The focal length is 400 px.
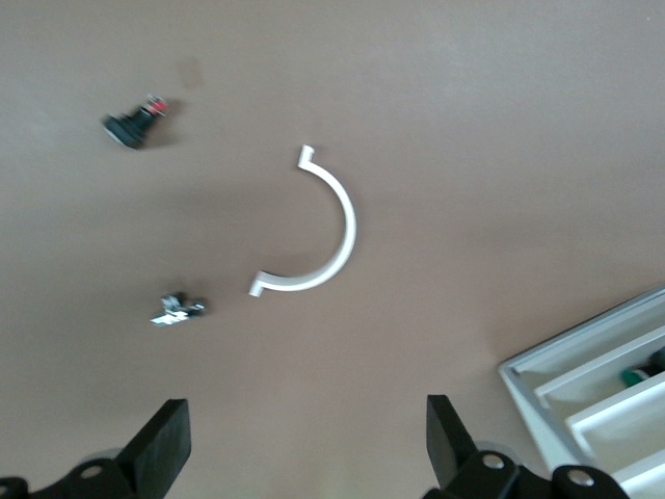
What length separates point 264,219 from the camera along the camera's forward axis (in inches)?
19.30

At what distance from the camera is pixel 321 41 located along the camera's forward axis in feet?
1.423

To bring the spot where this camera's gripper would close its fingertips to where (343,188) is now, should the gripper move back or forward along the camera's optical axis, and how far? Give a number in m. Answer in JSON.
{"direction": "forward", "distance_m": 0.320}

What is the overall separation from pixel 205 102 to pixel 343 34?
169mm

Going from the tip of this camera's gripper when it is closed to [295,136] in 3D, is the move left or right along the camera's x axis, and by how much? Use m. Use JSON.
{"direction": "left", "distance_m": 0.036}

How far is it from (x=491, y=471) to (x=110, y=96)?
49.9 cm

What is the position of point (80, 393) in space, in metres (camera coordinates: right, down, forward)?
(-0.351, 0.192, 0.549)

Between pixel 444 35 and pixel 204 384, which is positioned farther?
pixel 204 384

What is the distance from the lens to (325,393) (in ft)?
1.874

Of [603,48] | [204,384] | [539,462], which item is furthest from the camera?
[539,462]

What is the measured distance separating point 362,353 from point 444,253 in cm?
17.7

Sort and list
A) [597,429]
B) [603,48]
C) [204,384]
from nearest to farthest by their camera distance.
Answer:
[597,429] → [603,48] → [204,384]

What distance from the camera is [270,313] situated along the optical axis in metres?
0.529

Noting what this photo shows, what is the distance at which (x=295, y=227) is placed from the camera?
1.625ft

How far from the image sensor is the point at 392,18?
431 millimetres

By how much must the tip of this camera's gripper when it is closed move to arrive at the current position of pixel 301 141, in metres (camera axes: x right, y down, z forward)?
(-0.029, -0.192, 0.301)

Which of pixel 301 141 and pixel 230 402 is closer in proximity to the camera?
pixel 301 141

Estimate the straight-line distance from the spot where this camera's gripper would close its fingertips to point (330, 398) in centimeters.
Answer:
43.5

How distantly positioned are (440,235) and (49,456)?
63.4cm

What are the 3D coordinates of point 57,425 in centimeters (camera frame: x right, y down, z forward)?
(-39.2, 24.2, 56.2)

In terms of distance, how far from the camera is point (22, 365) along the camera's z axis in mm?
531

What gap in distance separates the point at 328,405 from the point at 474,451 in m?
0.494

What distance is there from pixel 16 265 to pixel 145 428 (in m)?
0.494

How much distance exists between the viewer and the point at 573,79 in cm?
46.0

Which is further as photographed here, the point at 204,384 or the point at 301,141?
the point at 204,384

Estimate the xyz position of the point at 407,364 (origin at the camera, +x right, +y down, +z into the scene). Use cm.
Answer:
(10.1, 15.5, 56.4)

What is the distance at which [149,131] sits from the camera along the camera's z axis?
17.64 inches
